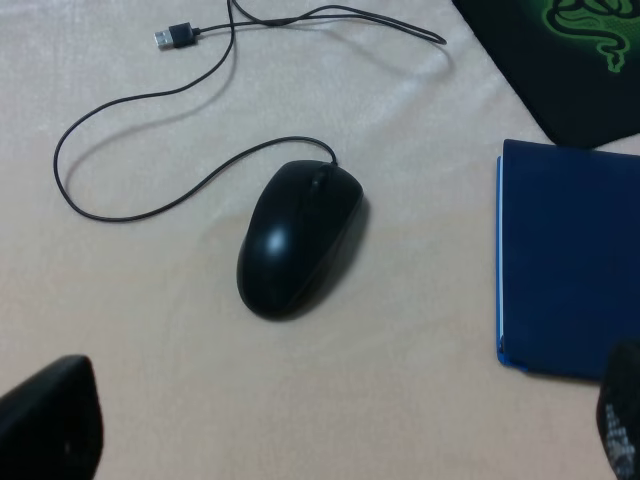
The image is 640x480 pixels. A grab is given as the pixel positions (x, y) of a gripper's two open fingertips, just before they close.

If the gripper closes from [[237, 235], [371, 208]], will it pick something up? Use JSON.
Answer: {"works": true}

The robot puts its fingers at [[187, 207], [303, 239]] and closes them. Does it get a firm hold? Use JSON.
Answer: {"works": false, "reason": "finger_hits_object"}

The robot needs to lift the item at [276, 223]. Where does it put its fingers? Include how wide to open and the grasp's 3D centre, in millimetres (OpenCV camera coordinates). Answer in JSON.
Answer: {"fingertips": [[241, 218], [356, 260]], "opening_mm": 81, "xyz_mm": [-14, 2, 390]}

